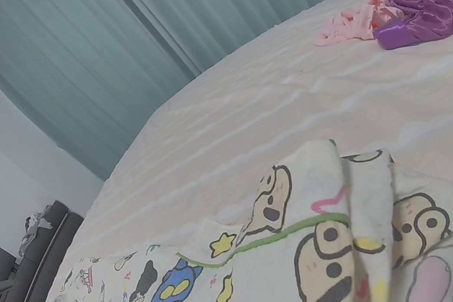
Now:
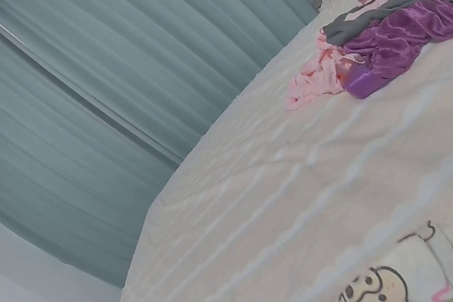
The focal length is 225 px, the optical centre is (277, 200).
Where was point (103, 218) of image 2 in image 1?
[108, 112]
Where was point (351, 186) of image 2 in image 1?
[339, 116]
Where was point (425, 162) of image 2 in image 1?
[418, 113]
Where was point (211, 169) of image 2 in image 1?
[222, 84]
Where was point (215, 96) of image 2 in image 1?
[254, 21]
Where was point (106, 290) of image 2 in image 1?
[91, 180]
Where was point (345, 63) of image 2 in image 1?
[385, 14]
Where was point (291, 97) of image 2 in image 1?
[323, 34]
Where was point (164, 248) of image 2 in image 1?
[154, 146]
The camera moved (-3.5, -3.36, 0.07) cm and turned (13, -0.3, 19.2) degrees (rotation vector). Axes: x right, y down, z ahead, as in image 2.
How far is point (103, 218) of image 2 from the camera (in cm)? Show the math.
Same point in image 1: (108, 112)
Lens distortion: too large to triangulate
Depth by eye ≈ 160.9 cm
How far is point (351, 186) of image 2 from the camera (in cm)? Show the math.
Same point in image 1: (339, 116)
Lens distortion: too large to triangulate
Depth by eye ≈ 21.7 cm
